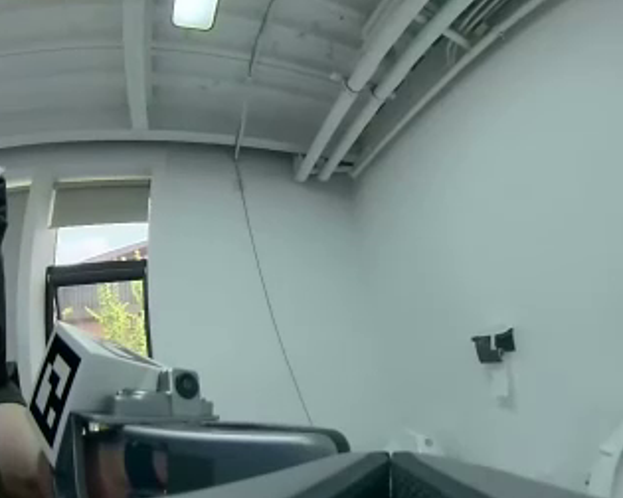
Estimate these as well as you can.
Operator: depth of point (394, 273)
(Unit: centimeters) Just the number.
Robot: 192.4
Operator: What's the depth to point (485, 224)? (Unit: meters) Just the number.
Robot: 1.275
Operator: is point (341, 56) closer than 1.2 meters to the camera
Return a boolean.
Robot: false
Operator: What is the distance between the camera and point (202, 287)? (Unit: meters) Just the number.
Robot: 1.900
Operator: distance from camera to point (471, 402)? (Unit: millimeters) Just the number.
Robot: 1234
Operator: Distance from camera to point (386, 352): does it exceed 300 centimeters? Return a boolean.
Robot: false
